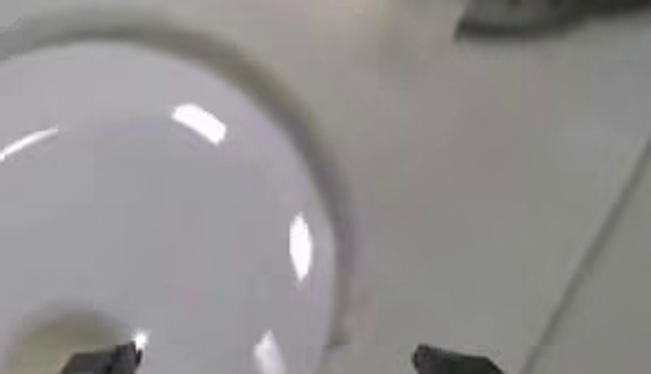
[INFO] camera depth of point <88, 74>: 446 millimetres
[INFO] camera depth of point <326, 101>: 512 millimetres
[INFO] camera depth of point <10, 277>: 455 millimetres
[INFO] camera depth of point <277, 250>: 500 millimetres
